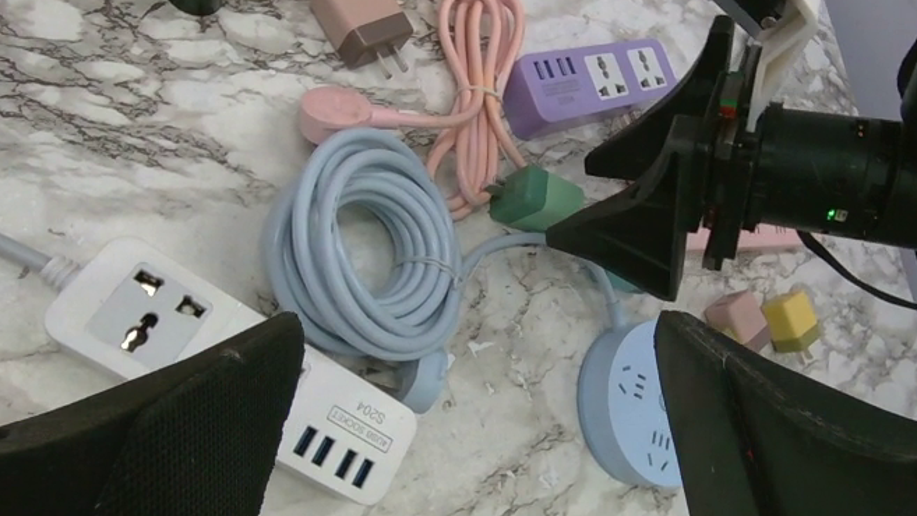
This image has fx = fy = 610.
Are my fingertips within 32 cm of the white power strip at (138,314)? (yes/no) yes
